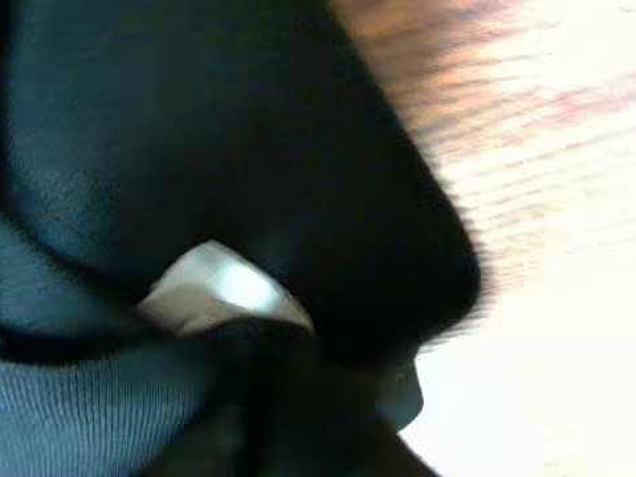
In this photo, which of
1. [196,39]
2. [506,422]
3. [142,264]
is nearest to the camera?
[196,39]

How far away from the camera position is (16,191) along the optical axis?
3.76 inches

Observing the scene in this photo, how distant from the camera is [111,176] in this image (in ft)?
0.315

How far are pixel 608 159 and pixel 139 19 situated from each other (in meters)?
0.110

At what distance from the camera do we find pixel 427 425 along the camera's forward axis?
16.4 centimetres

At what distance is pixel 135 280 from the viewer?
108mm

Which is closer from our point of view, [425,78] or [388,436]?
[388,436]

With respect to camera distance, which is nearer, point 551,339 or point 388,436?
point 388,436

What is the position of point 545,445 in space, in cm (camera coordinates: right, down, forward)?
(8.7, 8.0, 17.1)

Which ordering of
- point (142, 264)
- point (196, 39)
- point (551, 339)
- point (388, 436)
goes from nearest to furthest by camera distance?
point (388, 436) → point (196, 39) → point (142, 264) → point (551, 339)

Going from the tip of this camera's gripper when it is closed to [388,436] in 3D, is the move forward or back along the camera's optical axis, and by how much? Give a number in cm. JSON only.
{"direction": "back", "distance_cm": 3.0}

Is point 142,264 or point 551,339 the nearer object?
point 142,264

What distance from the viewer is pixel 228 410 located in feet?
0.238

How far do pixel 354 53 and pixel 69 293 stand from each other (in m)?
0.089

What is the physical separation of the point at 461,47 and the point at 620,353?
113 millimetres

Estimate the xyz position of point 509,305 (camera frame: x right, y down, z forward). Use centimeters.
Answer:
(5.6, 2.0, 13.1)

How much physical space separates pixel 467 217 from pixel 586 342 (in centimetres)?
6.4

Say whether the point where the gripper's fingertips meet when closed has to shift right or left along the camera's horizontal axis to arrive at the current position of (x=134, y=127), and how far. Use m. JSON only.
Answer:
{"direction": "left", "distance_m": 0.033}

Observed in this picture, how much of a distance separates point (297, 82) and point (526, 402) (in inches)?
5.36

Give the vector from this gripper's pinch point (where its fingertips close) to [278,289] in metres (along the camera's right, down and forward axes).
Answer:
(-0.003, -0.021, 0.017)

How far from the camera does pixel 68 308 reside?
10.4cm

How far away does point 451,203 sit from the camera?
0.113m

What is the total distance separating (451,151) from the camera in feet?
0.344

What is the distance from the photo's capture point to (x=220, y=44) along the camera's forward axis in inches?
3.36

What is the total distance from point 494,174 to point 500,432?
10.9 centimetres

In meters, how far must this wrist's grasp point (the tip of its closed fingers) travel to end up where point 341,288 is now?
0.032

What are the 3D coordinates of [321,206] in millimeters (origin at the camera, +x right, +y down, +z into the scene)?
(1, -8, 105)
